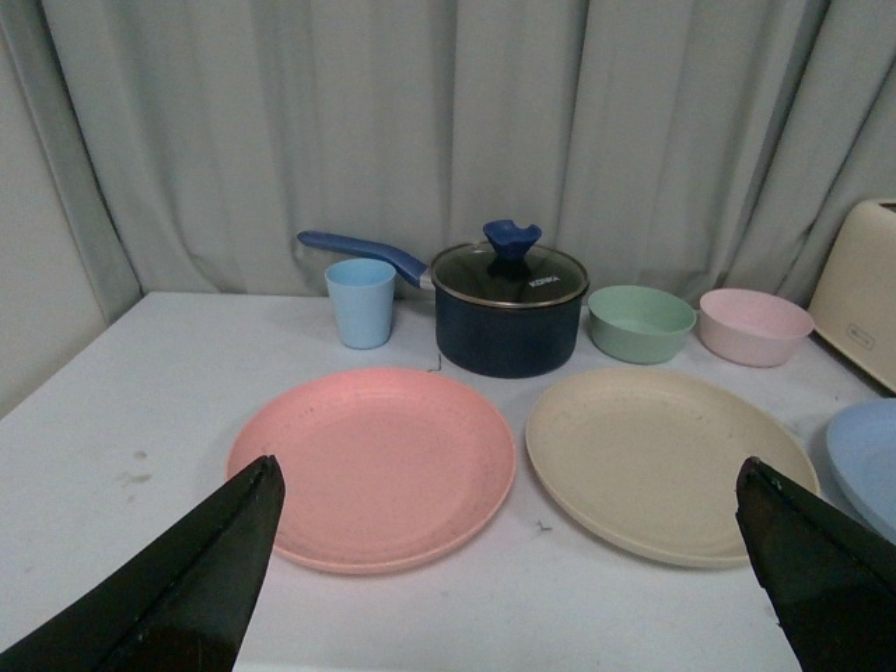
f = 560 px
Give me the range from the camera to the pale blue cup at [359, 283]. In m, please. 0.635 m
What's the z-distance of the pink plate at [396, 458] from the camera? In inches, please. 18.4 in
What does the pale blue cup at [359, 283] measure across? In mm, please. 64 mm
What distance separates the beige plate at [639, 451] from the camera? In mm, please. 480 mm
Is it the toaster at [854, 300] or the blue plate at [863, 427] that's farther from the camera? the toaster
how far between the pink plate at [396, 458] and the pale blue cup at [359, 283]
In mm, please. 241 mm
